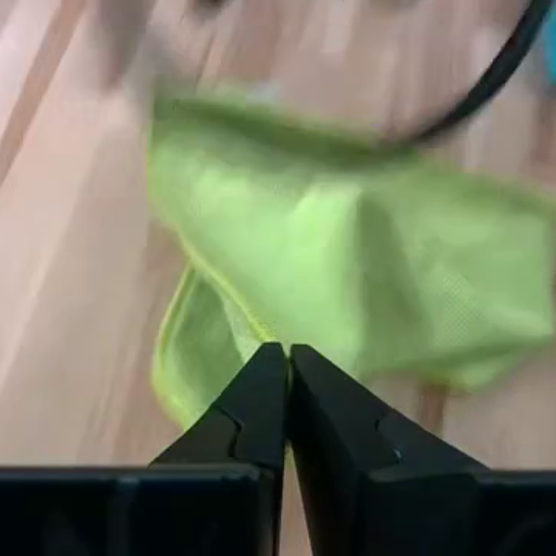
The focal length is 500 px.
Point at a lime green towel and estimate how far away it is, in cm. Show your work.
Position in the image: (371, 255)
Edge pixels: (190, 261), (553, 252)
Span in pixels = √((553 − 190)² + (261 − 252)²) = 363 px
Real span ≈ 20.3 cm
Depth = focal length × real span ÷ span in pixels = 500 × 20.3 ÷ 363 = 28.0 cm
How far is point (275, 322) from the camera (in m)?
0.236
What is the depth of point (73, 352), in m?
0.258
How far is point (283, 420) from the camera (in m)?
0.071
